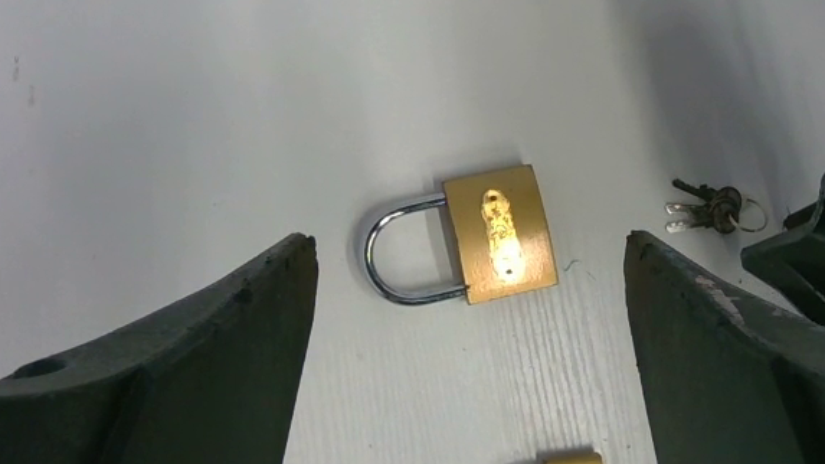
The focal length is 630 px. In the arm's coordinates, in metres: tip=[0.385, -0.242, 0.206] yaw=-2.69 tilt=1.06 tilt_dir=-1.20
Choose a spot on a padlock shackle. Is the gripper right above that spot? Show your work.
Padlock shackle: pixel (406, 299)
Going straight down, the gripper lands at: (423, 261)
Gap right in the picture ≈ -0.009 m
Gap up in the picture ≈ -0.019 m
Picture right, in the arm's axes = (cos(yaw), sin(yaw)) = (cos(-2.69), sin(-2.69)) = (-0.900, -0.436)
Picture up, in the arm's axes = (-sin(yaw), cos(yaw)) = (0.436, -0.900)
Move = gap right * picture right + gap up * picture up = -0.009 * (-0.900, -0.436) + (-0.019) * (0.436, -0.900) = (0.000, 0.021) m
Goal = tip + move = (0.385, -0.242) + (0.000, 0.021) = (0.385, -0.221) m
Distance to move = sqrt(0.000^2 + 0.021^2) = 0.021 m
Lined up (within 0.02 m)? 0.021 >= 0.02, so no
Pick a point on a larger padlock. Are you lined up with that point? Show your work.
Larger padlock: pixel (491, 201)
Going straight down, the gripper lands at: (423, 261)
Gap right in the picture ≈ 0.035 m
Gap up in the picture ≈ 0.032 m
Picture right, in the arm's axes = (cos(yaw), sin(yaw)) = (cos(-2.69), sin(-2.69)) = (-0.900, -0.436)
Picture up, in the arm's axes = (-sin(yaw), cos(yaw)) = (0.436, -0.900)
Move = gap right * picture right + gap up * picture up = 0.035 * (-0.900, -0.436) + 0.032 * (0.436, -0.900) = (-0.018, -0.044) m
Goal = tip + move = (0.385, -0.242) + (-0.018, -0.044) = (0.367, -0.286) m
Distance to move = sqrt((-0.018)^2 + (-0.044)^2) = 0.048 m
Lined up (within 0.02 m)? 0.048 >= 0.02, so no
